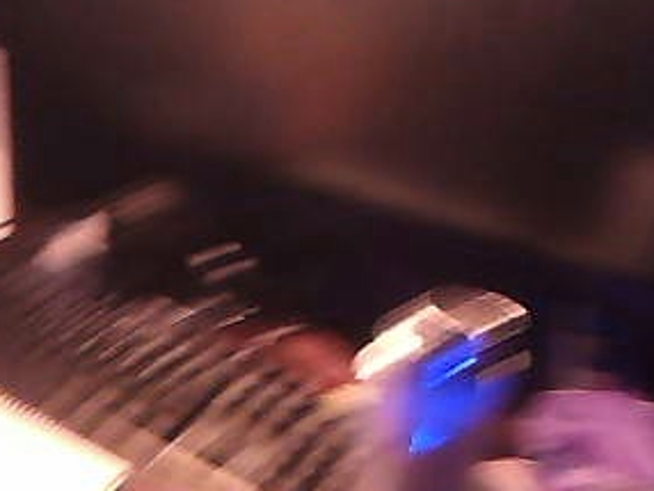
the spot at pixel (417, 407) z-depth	51.1 centimetres
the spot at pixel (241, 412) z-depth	73.1 centimetres
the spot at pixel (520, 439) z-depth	81.2 centimetres
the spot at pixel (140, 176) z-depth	98.1 centimetres
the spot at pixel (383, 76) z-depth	84.9 centimetres
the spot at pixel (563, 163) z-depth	81.5 centimetres
